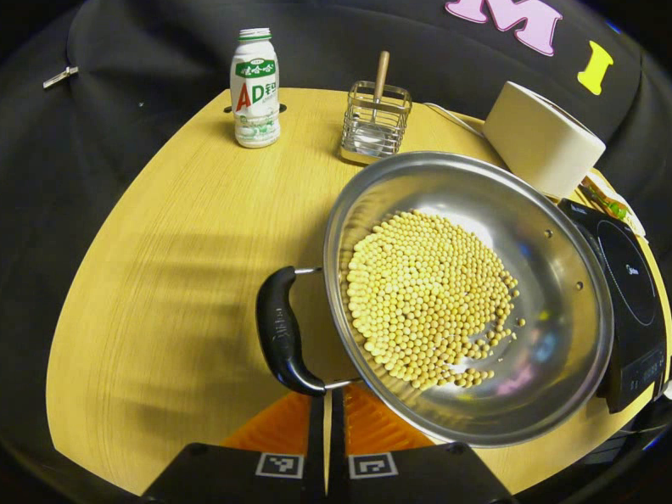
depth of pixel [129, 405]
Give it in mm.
135 mm

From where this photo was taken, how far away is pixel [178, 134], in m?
0.355 m

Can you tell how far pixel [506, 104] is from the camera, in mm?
374 mm

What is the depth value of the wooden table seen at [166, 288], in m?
0.206 m

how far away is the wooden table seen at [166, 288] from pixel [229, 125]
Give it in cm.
32.7 cm

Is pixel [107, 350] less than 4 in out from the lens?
no

